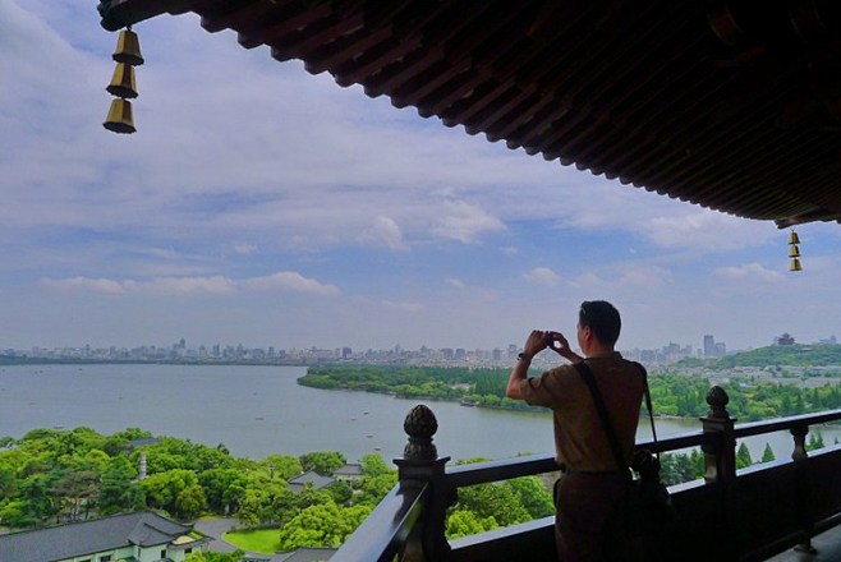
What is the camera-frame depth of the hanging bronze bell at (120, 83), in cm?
187.3
